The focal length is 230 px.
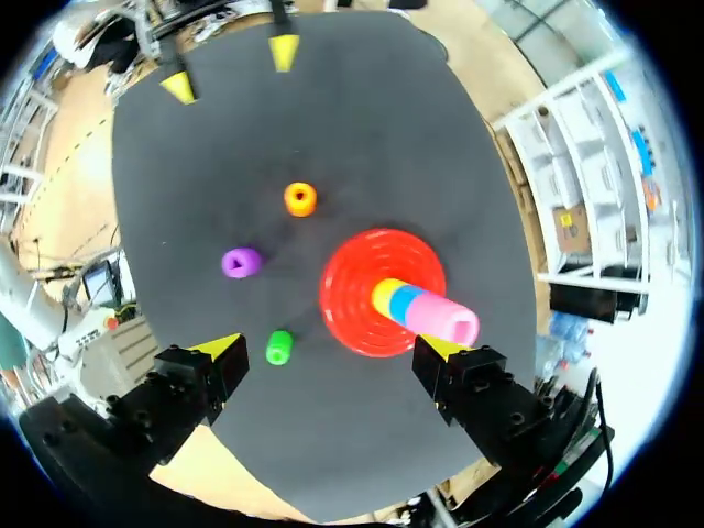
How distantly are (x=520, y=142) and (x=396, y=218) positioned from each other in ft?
4.736

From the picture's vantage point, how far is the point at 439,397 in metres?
0.071

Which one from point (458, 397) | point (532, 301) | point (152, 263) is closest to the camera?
point (458, 397)

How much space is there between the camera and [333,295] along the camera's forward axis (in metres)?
0.273

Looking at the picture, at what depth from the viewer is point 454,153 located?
310 mm

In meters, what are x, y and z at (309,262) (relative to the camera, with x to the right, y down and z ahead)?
(-0.037, 0.007, 0.289)

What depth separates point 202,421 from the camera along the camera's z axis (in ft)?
0.194

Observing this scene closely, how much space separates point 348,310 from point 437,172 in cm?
23.5

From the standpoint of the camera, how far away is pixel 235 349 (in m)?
0.094

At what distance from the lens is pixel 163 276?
0.865 ft

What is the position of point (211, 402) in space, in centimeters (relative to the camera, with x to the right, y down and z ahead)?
(-4.8, 5.5, 6.6)

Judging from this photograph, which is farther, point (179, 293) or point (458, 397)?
point (179, 293)

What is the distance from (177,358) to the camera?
63 mm

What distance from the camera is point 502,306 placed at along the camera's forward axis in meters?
0.328

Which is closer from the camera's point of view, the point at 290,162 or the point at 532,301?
the point at 290,162

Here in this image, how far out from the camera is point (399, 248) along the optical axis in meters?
0.283

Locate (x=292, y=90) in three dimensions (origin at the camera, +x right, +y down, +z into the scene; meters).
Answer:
(-0.070, -0.249, 0.278)

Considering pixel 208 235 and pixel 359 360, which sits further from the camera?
pixel 359 360

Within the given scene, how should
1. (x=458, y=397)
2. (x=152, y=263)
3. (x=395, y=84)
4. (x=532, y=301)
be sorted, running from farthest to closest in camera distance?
(x=532, y=301) → (x=395, y=84) → (x=152, y=263) → (x=458, y=397)

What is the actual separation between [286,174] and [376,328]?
0.227m

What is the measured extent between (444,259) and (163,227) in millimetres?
409

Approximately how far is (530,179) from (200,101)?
1.647 metres

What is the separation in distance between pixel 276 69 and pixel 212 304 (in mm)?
369
